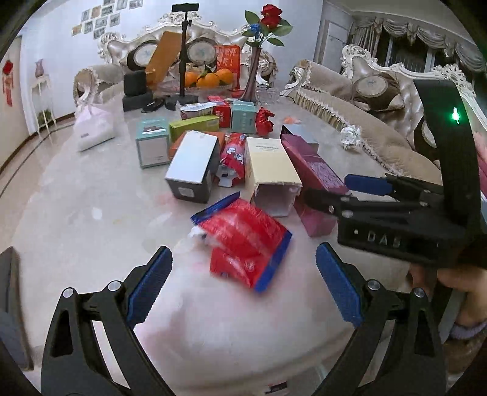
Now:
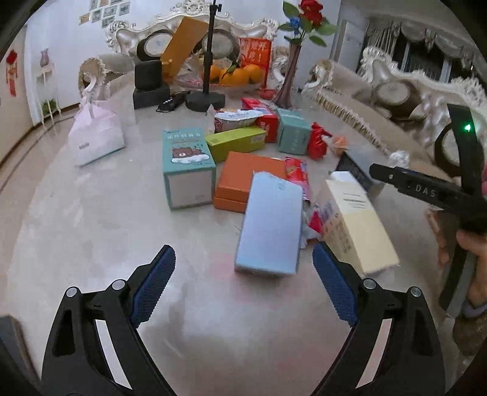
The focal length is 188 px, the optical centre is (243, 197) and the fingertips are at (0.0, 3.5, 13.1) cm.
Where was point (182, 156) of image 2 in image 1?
[149, 131]
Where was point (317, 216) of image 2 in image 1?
[240, 165]
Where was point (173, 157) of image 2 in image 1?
[143, 131]
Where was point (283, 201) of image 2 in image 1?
[201, 145]
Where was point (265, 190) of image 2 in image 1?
[191, 140]
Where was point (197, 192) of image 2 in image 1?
[159, 154]
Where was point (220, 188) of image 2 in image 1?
[172, 149]
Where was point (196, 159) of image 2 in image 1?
[157, 131]
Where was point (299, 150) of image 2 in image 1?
[248, 129]
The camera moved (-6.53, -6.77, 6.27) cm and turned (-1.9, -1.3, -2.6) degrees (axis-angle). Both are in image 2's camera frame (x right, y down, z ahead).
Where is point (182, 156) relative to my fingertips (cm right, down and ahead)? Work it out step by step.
Same point in image 1: (149, 131)
Lens distortion: too large to triangulate
Depth: about 16.1 cm
Right of the camera: about -5.5 cm
Down from the camera: about -3.7 cm
From the fingertips = (right, down, depth) - fingertips = (-5.5, -3.7, 16.1) - (0.0, 3.5, 13.1) = (-5.5, -7.2, 3.0) cm
Between the fingers? no
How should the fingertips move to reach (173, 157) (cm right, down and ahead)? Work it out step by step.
Same point in image 1: (143, 131)
Lens distortion: too large to triangulate
Depth: about 15.8 cm
Right of the camera: about -6.3 cm
Down from the camera: about -3.6 cm
From the fingertips = (right, down, depth) - fingertips = (-6.3, -3.6, 15.8) - (0.0, 3.5, 13.1) = (-6.3, -7.1, 2.7) cm
Between the fingers? no
